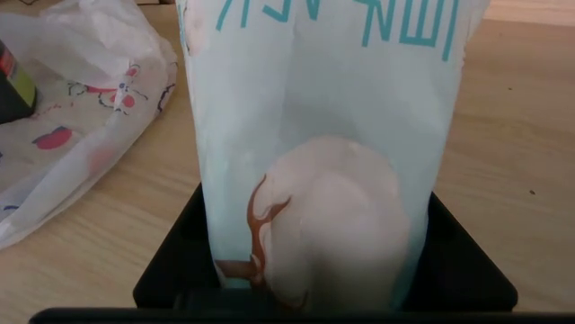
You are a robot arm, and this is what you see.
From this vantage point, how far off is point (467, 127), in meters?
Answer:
0.216 m
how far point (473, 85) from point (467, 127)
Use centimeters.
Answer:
4.8 cm
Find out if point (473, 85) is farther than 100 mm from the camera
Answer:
yep
